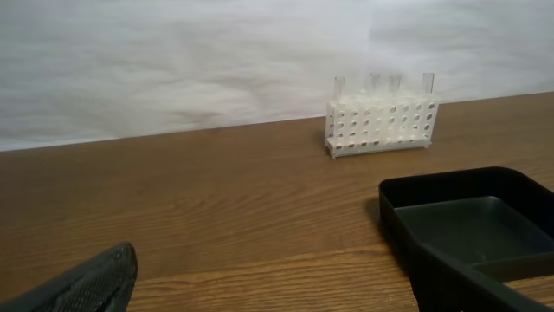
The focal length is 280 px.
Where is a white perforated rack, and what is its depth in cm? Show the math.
Pixel: (379, 120)
Endpoints: (326, 118), (437, 107)
Size in pixels = sqrt((437 - 326)^2 + (118 - 107)^2) = 112 px
Real size: about 18.4 cm
Depth = focal length * real size / size in pixels = 280 * 18.4 / 112 = 46.0 cm
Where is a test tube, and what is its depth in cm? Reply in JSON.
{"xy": [428, 76], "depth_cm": 61.8}
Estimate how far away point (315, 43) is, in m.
0.57
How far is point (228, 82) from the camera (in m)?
0.59
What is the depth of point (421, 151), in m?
0.49
